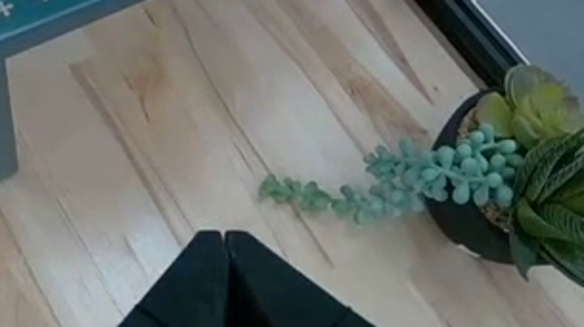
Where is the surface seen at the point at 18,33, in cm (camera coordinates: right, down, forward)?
(-10.1, -4.8, 21.5)

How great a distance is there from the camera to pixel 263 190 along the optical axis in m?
0.371

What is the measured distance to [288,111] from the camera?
1.318 ft

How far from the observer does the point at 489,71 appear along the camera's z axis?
1.512 ft

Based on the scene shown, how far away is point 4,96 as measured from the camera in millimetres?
246

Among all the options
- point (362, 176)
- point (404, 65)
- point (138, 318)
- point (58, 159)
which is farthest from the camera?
point (404, 65)

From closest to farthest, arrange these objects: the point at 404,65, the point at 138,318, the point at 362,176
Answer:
the point at 138,318 < the point at 362,176 < the point at 404,65

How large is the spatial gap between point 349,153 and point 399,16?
0.124 m

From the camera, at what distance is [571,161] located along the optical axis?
12.79 inches

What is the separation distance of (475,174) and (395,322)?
0.096 meters

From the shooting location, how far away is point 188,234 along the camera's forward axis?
13.67 inches

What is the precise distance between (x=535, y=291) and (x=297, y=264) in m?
0.147

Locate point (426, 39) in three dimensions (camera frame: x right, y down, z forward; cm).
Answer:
(9.2, -8.8, 46.5)

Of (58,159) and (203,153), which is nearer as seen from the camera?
(58,159)

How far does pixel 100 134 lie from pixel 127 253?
0.073 metres

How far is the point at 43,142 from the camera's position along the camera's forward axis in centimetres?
33.9

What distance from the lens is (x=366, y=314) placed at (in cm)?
36.4

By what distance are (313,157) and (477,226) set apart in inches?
3.94

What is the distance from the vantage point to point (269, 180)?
372mm

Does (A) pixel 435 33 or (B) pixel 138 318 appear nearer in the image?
(B) pixel 138 318

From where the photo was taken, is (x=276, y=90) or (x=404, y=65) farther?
(x=404, y=65)

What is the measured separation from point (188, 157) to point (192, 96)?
4.2cm

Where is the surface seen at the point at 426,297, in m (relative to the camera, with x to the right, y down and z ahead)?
(0.074, 0.077, 0.380)
